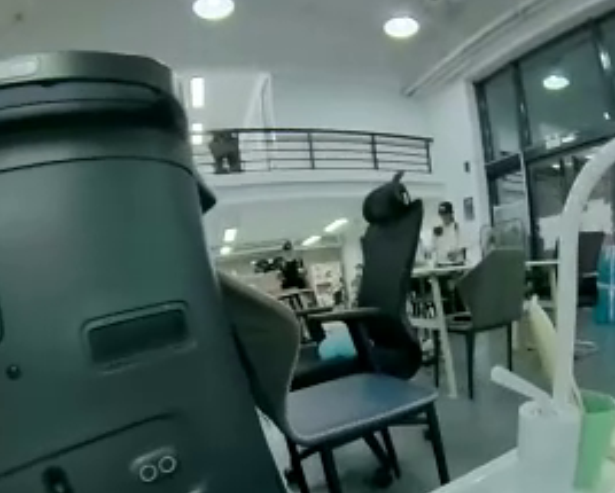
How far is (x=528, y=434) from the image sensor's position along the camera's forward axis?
0.704ft

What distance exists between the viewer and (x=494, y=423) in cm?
132.8

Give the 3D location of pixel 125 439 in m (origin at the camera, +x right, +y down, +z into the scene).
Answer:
(-0.230, 0.206, 0.365)

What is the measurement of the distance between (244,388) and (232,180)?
602.3cm

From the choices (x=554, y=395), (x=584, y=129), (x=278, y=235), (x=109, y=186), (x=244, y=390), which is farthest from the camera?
(x=278, y=235)

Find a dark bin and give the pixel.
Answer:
(33, 342)

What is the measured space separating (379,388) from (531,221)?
5608 millimetres

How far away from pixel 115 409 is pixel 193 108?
648.1 centimetres

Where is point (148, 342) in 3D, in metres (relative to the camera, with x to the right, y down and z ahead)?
(-0.197, 0.104, 0.415)

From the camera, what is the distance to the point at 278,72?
21.283ft

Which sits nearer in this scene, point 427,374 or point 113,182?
point 113,182

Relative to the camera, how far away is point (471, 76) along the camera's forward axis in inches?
247.70

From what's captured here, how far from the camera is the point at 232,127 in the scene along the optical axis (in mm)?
6371

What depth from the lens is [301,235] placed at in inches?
255.92

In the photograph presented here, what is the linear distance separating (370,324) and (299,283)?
4456 millimetres

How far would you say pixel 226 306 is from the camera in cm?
64.4

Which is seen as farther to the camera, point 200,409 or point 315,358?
point 315,358

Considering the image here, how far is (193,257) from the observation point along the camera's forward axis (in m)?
0.501
